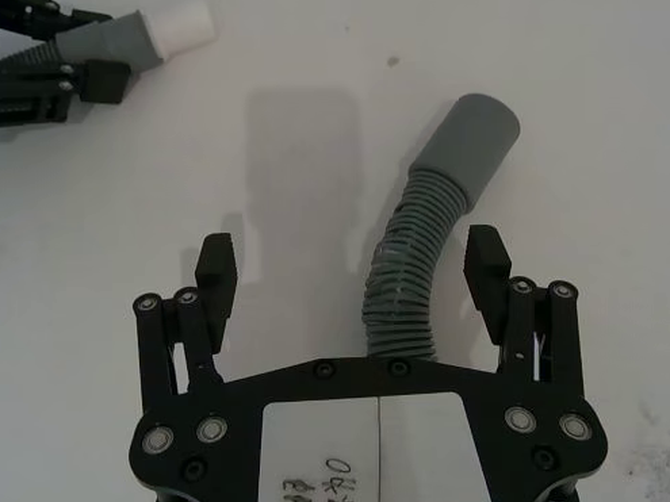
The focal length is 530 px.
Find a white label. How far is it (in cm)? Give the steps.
Pixel: (370, 460)
Endpoints: (261, 453), (477, 453)
Span in pixels = 477 - 261 = 216 px
True span ≈ 4.1 cm
Distance = focal length × true span / span in pixels = 530 × 4.1 / 216 = 10.1 cm
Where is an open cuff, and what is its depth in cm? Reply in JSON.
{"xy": [474, 140], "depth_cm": 18.5}
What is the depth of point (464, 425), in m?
0.10
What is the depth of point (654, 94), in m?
0.23
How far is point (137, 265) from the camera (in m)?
0.21
